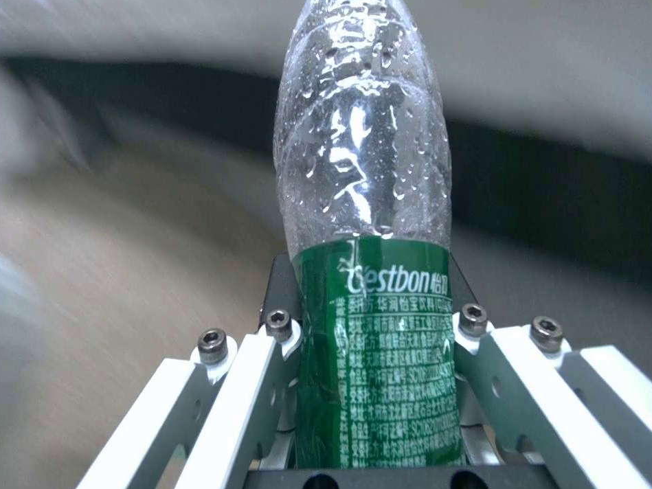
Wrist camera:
Tell me the distance from the camera to point (91, 49). A rough figure will do. Answer in a sentence. Answer: I'd say 59 cm.
What's the distance to point (160, 67) from the camera position? A rough figure will do. Answer in a sentence. Answer: Its depth is about 54 cm.
Please report the distance between the lens and point (38, 26). A rough figure will do. Answer in a sentence. Answer: The camera is 60 cm from point (38, 26).
Guess how far point (174, 66) is from the lens. A rough figure will do. Tell me briefly. Answer: Close to 52 cm.
What is the direct line distance between point (178, 47) and point (112, 19)? A rough figure will do. Answer in a sentence. Answer: It's about 13 cm.
Compute the depth of point (112, 19) in camera coordinates. A rough figure will do. Tell me briefly. Answer: Approximately 52 cm.
Report the depth value at point (178, 47). A rough figure will do. Answer in a sentence. Answer: The camera is 49 cm from point (178, 47).
